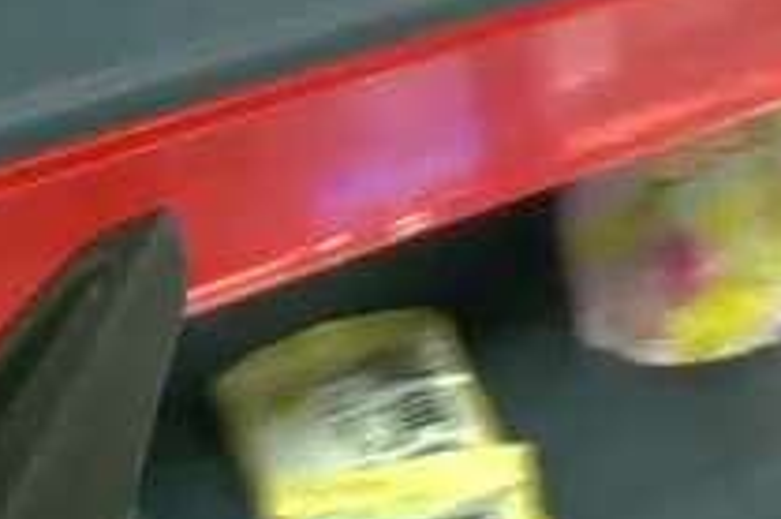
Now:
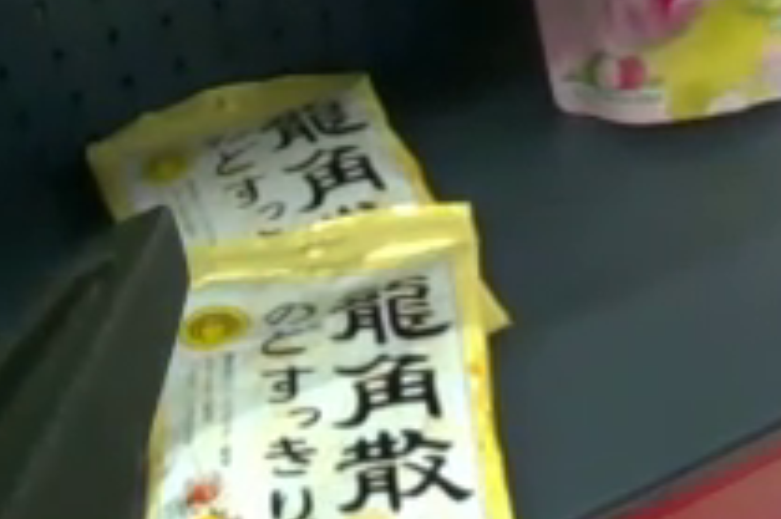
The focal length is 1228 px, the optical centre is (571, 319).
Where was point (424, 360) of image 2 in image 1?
out of view
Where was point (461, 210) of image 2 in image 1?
[524, 450]
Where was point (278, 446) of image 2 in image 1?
out of view
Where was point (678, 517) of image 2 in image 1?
out of view
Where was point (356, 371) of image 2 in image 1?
out of view
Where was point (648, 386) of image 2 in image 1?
out of view
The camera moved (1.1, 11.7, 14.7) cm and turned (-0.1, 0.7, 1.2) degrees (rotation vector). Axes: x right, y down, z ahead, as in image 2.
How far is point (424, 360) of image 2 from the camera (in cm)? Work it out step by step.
In image 1: out of view, so can't triangulate
Depth ≈ 45.6 cm
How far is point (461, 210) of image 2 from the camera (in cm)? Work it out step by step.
In image 1: (524, 450)
Lens distortion: small
With the camera's turn undone = (524, 450) rotated by (0.1, -0.7, -1.2) degrees = (512, 449)
Disparity in y = 449 - 210 = 239 px
Pixels from centre = 449 - 319 = 130 px
Depth = (focal length * move down - pixels from centre * move ahead) / disparity = (1228 * 11.7 - 130 * 14.7) / 239 = (14367.6 - 1911) / 239 = 12456.6 / 239 = 52.1 cm
